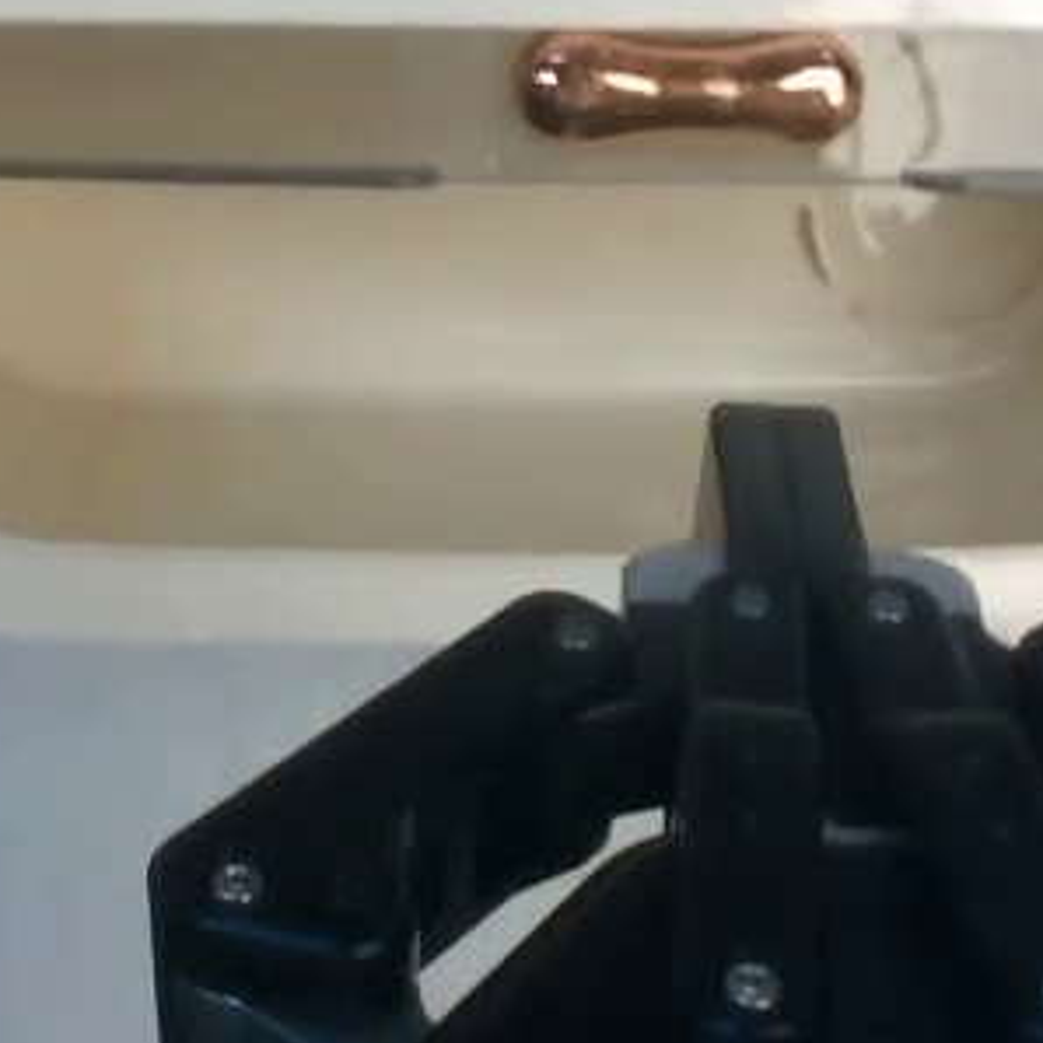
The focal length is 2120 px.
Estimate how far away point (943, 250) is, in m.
0.545
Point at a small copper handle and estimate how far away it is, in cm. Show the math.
Position in the image: (582, 82)
Edges: (519, 84), (862, 89)
Span in the image = √((862 - 519)² + (89 - 84)²) = 343 px
Physical span ≈ 4.4 cm
Distance = focal length × physical span / span in the image = 2120 × 4.4 / 343 = 27.2 cm
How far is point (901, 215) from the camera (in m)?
0.542
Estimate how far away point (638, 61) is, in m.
0.273
